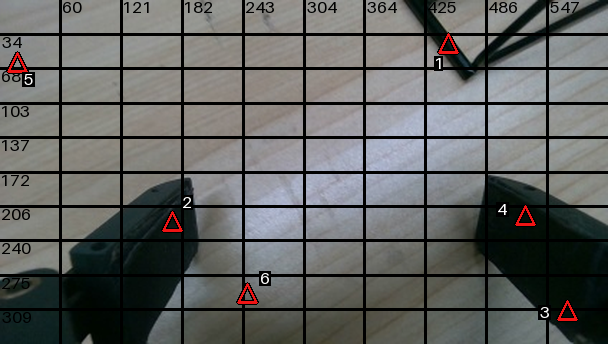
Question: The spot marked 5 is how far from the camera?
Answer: 126 mm.

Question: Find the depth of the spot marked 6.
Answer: 99 mm.

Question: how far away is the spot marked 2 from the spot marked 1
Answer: 112 mm.

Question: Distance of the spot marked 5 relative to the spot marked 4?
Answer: 184 mm.

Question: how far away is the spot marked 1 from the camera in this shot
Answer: 115 mm.

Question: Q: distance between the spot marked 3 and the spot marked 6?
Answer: 81 mm.

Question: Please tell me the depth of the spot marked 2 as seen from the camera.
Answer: 75 mm.

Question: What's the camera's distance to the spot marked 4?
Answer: 70 mm.

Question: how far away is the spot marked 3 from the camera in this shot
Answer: 62 mm.

